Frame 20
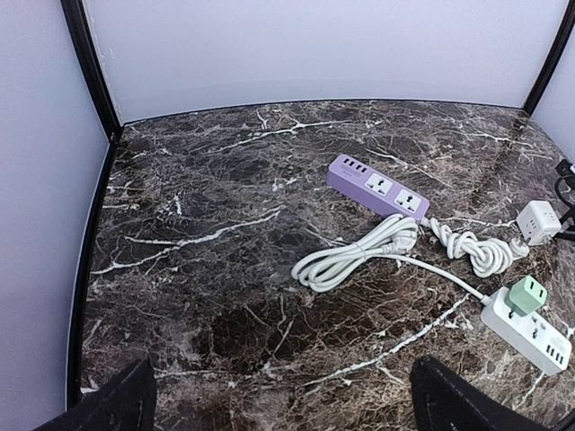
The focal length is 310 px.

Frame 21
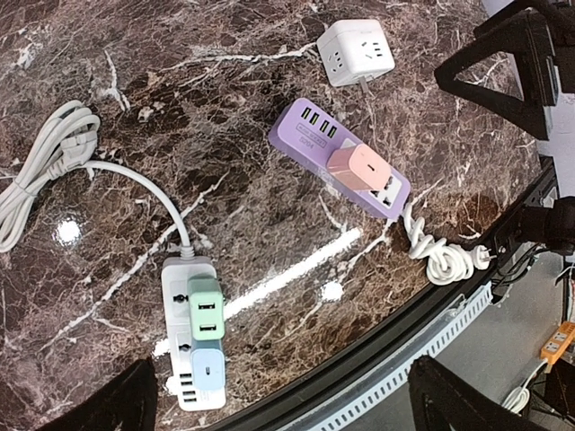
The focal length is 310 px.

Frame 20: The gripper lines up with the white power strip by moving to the right.
